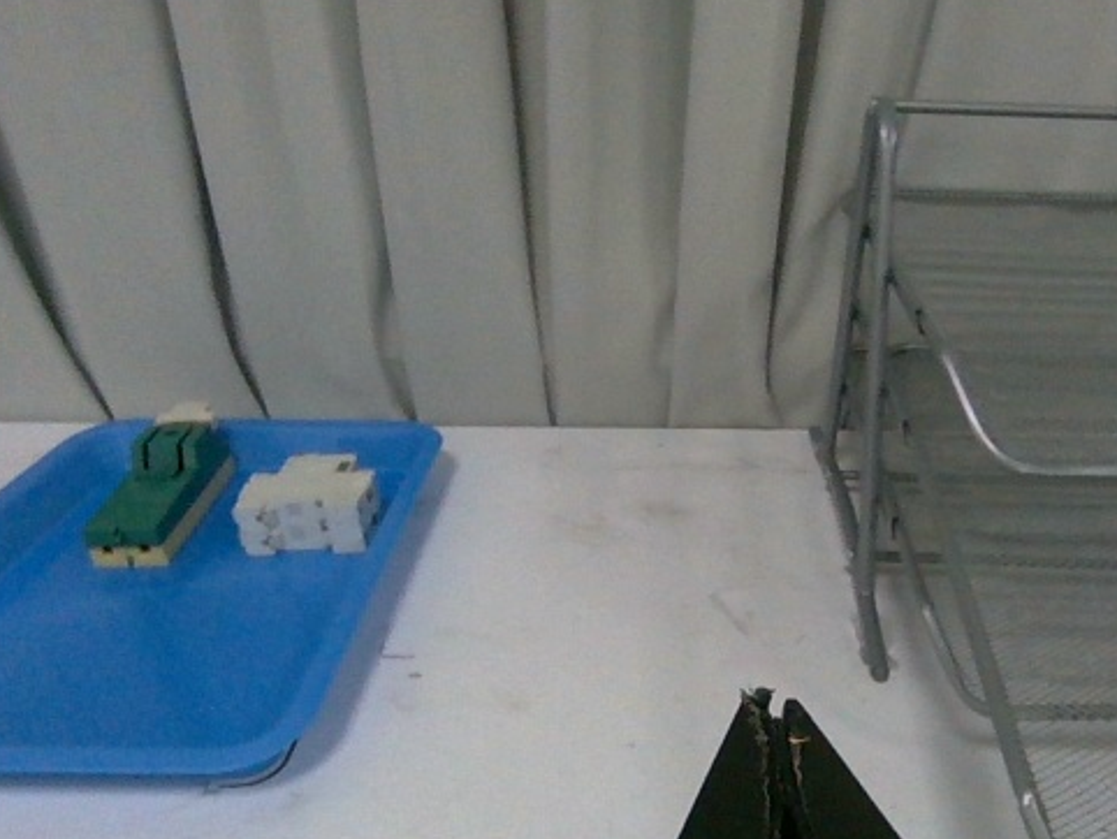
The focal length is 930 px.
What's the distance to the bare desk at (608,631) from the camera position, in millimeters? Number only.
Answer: 508
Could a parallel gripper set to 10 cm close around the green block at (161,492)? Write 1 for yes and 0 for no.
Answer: 1
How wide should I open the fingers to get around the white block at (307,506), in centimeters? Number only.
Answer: 8
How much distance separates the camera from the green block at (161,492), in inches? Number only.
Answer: 23
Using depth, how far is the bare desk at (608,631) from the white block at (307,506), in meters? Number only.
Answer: 0.20
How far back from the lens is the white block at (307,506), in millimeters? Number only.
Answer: 550
